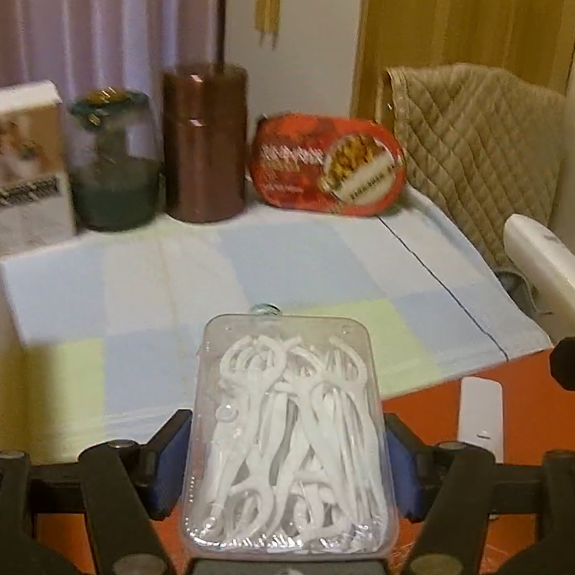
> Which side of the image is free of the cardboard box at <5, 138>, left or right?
right
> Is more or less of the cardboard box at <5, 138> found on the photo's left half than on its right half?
more
